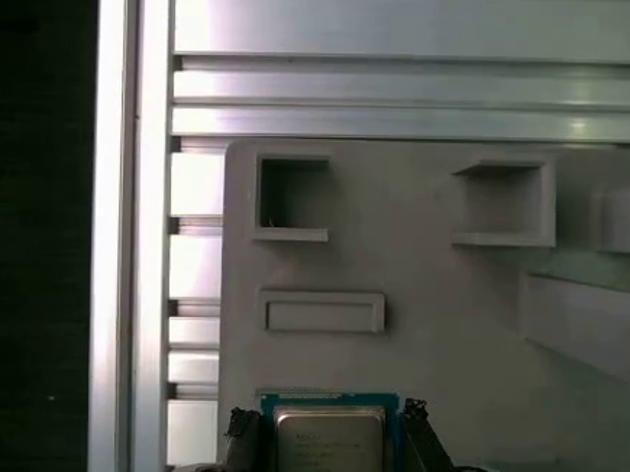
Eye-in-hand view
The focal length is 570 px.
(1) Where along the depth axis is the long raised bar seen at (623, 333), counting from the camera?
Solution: 19.7 cm
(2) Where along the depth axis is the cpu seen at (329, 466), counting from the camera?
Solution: 15.3 cm
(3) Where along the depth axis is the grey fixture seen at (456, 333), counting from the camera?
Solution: 27.8 cm
